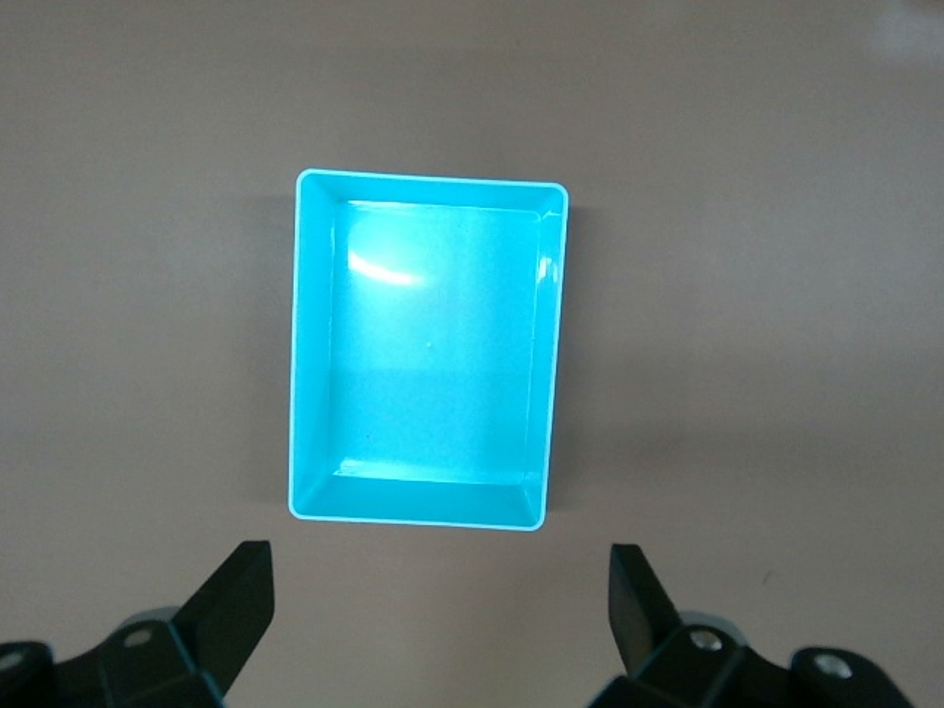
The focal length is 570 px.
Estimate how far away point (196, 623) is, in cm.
11.5
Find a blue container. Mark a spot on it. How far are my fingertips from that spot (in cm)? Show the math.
Where the fingertips would meet: at (440, 576), depth ≈ 16.4 cm
Blue container: at (431, 276), depth ≈ 61.2 cm
Forward = object depth - fingertip depth = 61.2 - 16.4 = 44.8 cm
Right of the fingertips ≈ -3.8 cm
Down from the fingertips ≈ -15.2 cm
Straight-line distance = √(forward² + right² + down²) = √(44.8² + (-3.8)² + (-15.2)²) = 47.5 cm
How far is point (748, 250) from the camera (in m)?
0.616
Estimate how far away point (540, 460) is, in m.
0.558
